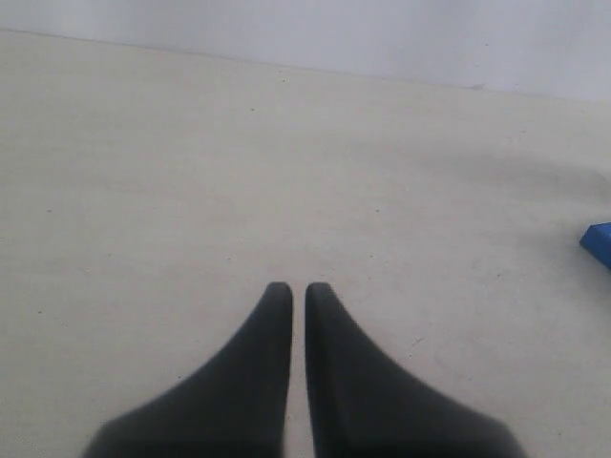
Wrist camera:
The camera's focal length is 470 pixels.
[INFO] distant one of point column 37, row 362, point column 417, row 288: Point column 417, row 288.
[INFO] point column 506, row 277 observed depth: 38.4 centimetres.
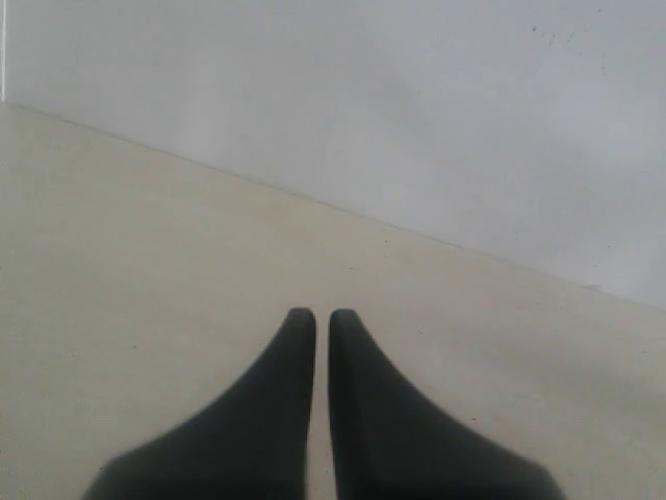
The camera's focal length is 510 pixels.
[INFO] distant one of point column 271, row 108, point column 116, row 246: Point column 271, row 108.
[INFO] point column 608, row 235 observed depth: 65.4 centimetres.
